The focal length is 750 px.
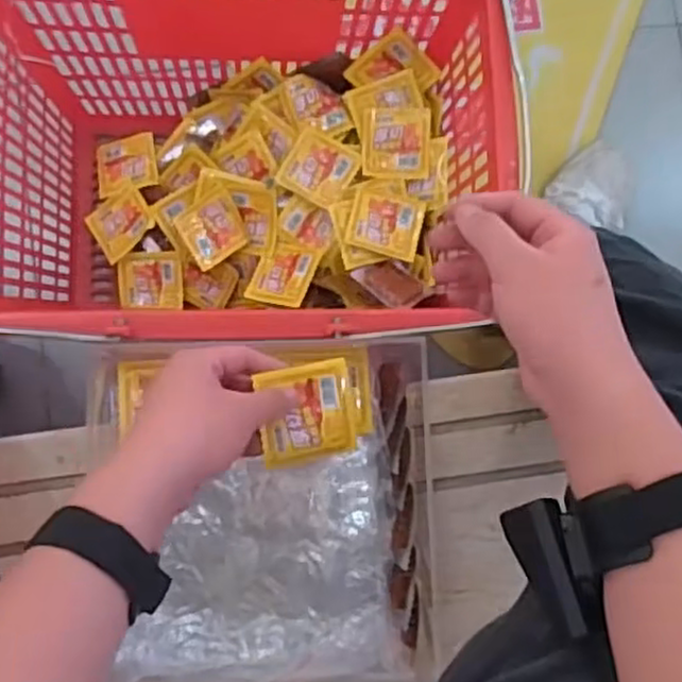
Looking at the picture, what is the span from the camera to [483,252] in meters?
0.398

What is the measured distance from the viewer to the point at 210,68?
0.767 m

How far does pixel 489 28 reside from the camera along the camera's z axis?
2.077 feet

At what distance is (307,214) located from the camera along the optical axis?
30.02 inches

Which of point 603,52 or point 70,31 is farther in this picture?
point 603,52

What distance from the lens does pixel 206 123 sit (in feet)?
2.663

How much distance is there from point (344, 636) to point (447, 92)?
502 millimetres

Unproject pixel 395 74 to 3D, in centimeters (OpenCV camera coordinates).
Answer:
(5.4, -26.4, 74.0)

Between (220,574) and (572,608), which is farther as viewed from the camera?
(220,574)

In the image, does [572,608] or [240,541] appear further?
[240,541]

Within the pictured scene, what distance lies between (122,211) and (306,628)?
478 millimetres

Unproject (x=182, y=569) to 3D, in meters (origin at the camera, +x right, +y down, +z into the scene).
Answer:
(-0.127, 0.184, 0.610)

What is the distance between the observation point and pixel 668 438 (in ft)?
1.158

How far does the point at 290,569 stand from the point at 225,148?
0.431 m

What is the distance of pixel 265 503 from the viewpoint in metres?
0.610

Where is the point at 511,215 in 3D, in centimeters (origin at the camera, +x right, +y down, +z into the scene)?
(9.7, -7.1, 42.4)

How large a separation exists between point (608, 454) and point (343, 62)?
0.525 metres

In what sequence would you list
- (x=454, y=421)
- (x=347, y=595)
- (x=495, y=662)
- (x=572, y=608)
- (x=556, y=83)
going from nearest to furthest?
(x=572, y=608)
(x=495, y=662)
(x=347, y=595)
(x=454, y=421)
(x=556, y=83)

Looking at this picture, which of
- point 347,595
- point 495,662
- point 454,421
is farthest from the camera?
point 454,421

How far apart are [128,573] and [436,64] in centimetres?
56.1

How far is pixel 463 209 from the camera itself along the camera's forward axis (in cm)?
42.2

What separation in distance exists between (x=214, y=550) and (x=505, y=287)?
0.349 meters

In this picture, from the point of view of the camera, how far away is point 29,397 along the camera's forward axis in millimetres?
834
